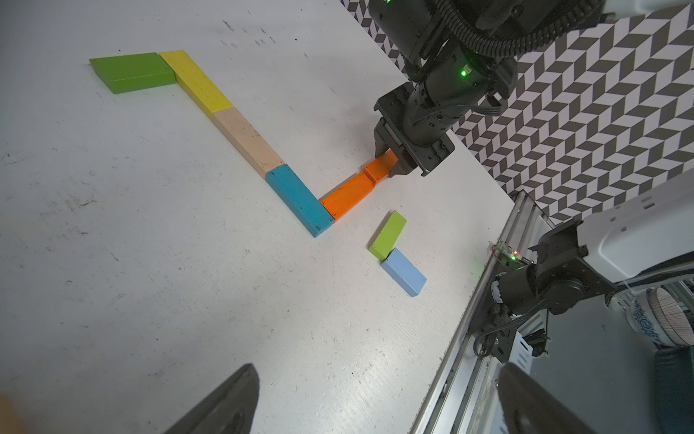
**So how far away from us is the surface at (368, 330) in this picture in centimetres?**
27.7 cm

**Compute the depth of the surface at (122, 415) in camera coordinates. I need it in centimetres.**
17.0 cm

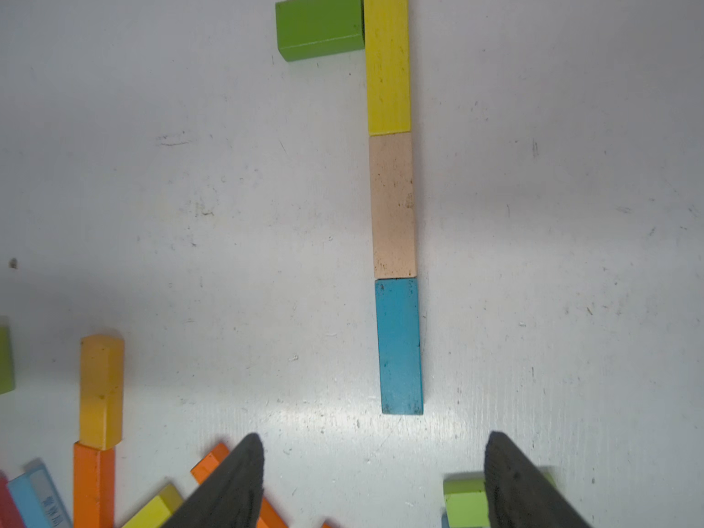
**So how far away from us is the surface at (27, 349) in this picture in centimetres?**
27.7 cm

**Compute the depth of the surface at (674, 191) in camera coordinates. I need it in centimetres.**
18.7 cm

